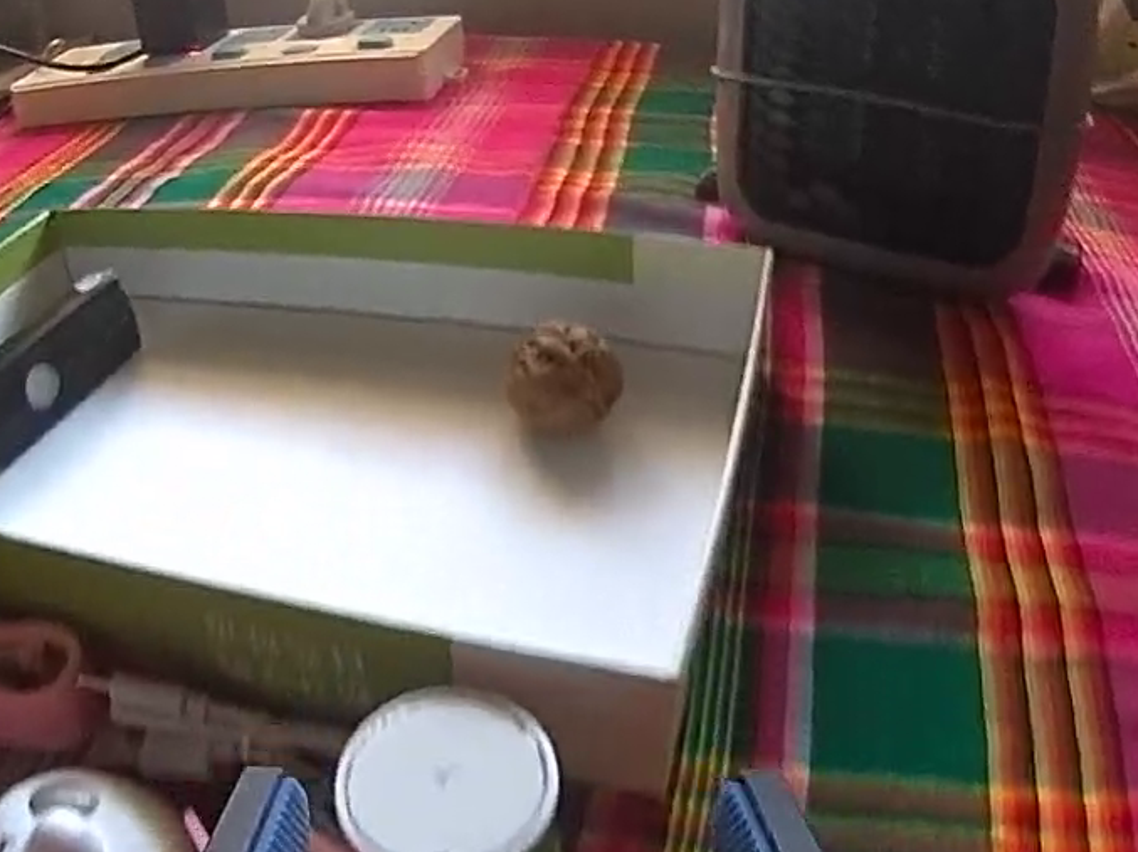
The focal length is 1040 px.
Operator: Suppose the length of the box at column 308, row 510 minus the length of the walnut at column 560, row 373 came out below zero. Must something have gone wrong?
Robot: yes
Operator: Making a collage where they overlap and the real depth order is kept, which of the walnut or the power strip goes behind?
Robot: the power strip
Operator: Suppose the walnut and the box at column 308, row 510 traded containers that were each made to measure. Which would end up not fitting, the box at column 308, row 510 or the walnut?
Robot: the box
